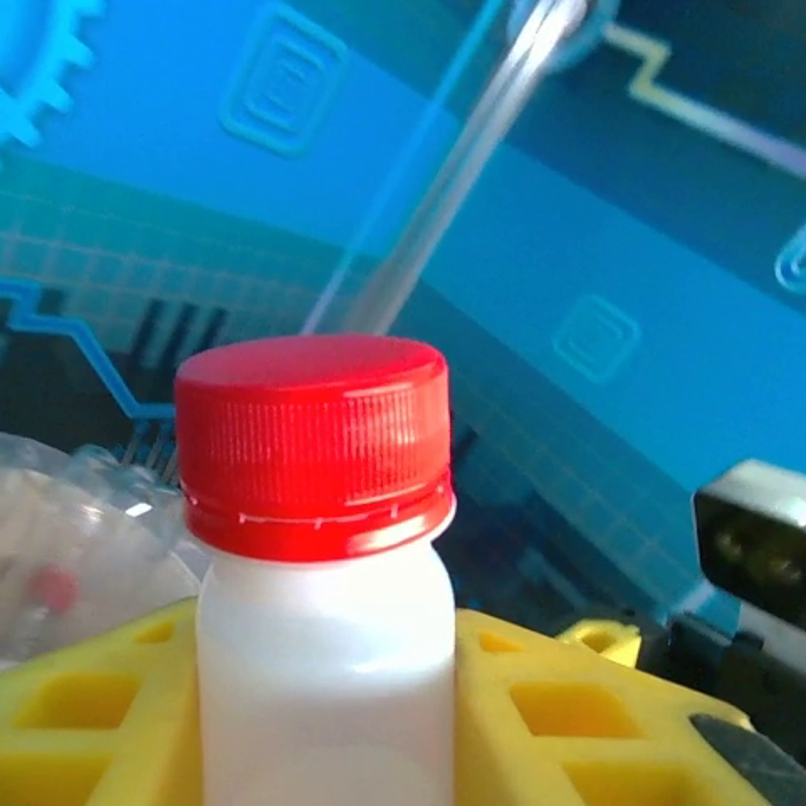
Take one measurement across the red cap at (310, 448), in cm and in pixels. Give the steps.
Physical span ≈ 2.8 cm
Edges: (179, 454), (449, 443)
Span in the image = √((449 - 179)² + (454 - 443)²) = 270 px
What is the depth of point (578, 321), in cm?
72.1
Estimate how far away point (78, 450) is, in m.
0.726
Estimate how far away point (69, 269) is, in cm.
58.7
